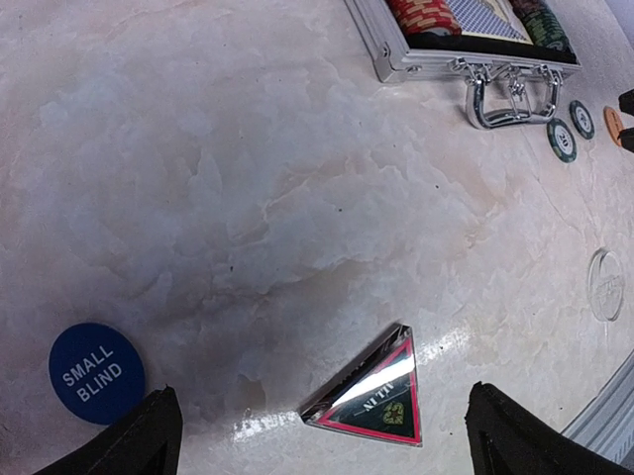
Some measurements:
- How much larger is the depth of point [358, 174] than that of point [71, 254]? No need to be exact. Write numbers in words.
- four centimetres
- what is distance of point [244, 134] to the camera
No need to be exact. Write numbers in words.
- seventeen centimetres
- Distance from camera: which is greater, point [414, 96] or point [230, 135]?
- point [414, 96]
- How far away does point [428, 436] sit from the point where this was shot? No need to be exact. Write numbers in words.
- seventeen centimetres
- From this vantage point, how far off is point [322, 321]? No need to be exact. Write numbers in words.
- sixteen centimetres
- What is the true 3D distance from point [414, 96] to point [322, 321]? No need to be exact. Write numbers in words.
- fourteen centimetres
